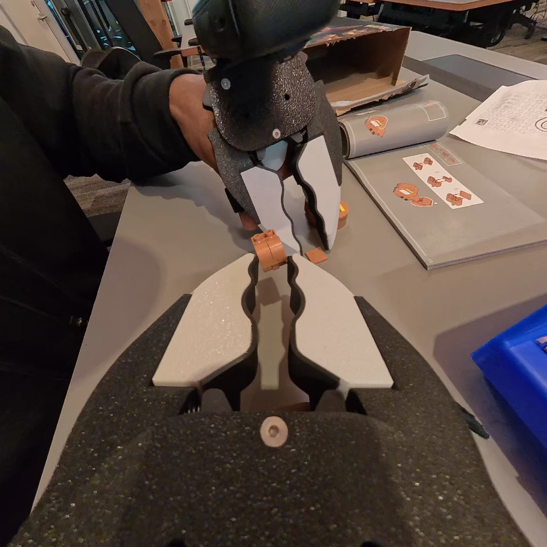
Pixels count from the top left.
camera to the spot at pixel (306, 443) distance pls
Judging by eye, the spot at pixel (306, 443) is 4.8 centimeters from the camera.
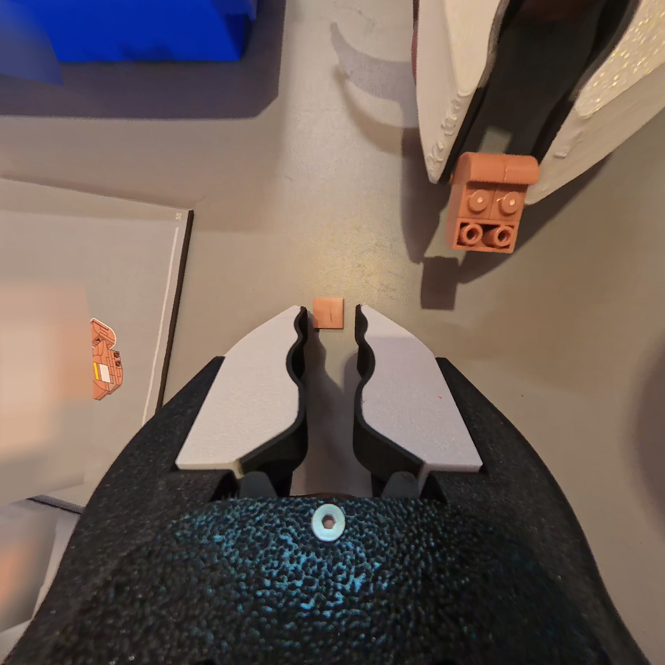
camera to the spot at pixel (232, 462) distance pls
Judging by eye, the spot at pixel (232, 462) is 6.2 centimeters from the camera.
